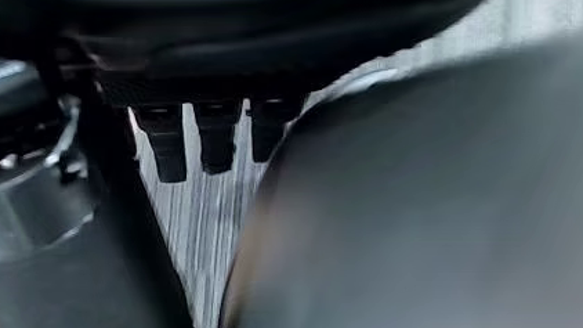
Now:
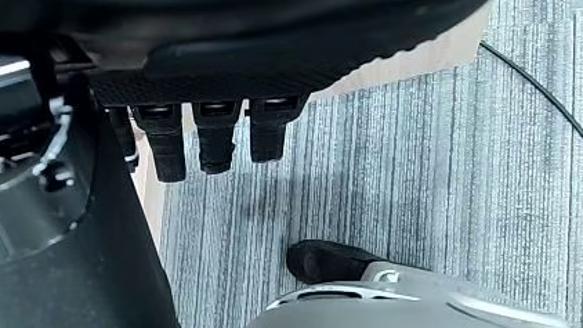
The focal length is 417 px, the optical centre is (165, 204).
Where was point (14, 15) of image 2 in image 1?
on the gripper
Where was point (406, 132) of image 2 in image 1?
hidden
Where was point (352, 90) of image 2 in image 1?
hidden
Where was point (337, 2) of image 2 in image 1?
on the gripper
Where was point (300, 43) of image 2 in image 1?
on the gripper
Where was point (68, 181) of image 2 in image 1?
moved
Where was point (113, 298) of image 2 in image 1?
on the gripper
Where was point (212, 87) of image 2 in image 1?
on the gripper
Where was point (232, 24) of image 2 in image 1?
on the gripper
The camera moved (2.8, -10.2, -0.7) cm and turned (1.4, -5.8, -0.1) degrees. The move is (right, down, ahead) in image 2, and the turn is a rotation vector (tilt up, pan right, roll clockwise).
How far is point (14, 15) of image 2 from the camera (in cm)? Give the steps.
Same point in image 1: it moves with the camera, so can't triangulate
Depth ~ 4.6 cm
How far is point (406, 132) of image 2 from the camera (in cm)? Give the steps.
Same point in image 1: hidden, so can't triangulate
Depth ~ 56.4 cm
